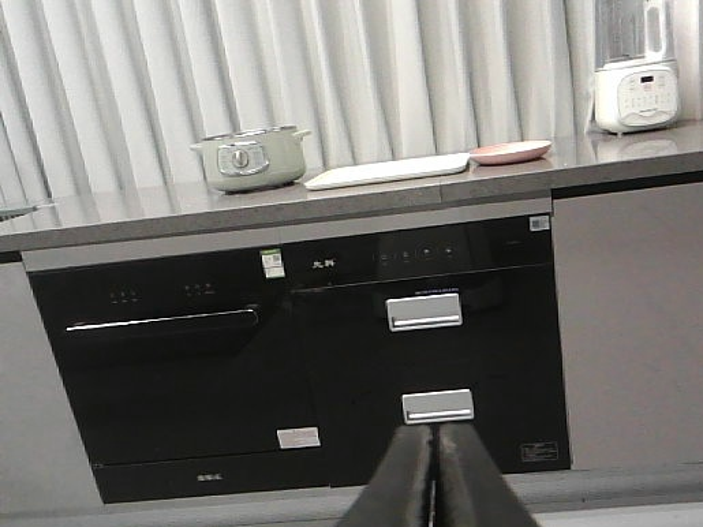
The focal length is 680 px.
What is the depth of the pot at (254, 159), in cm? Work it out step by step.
True size ≈ 23.8 cm
Opposite edges: (204, 166), (302, 153)
Apparent size = √((302 − 204)² + (166 − 153)²) = 99 px
Depth = focal length × true size / apparent size = 680 × 23.8 / 99 = 163.5 cm
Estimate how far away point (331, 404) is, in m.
1.609
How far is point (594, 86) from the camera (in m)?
1.828
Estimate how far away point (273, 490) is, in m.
1.705
